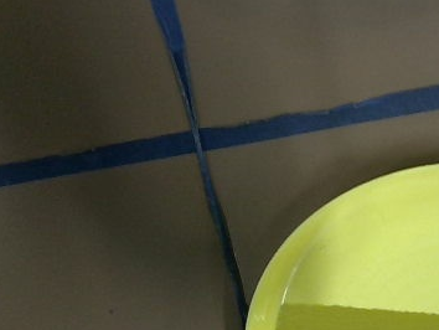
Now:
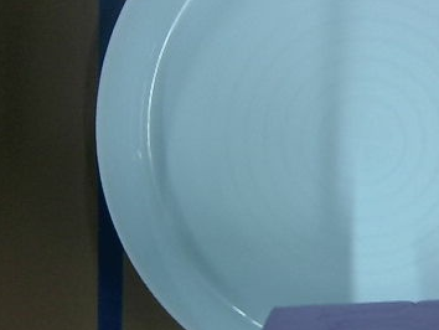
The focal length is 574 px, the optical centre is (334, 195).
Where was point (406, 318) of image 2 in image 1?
moved
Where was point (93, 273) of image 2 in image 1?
out of view
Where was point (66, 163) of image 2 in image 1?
out of view
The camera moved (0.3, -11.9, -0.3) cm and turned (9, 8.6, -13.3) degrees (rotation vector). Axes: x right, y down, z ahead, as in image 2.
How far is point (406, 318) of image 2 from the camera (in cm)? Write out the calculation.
Same point in image 1: it moved, so can't triangulate
Depth by eye: about 15.0 cm
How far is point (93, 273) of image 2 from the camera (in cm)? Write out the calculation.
Same point in image 1: out of view, so can't triangulate
Depth by eye: about 23.5 cm
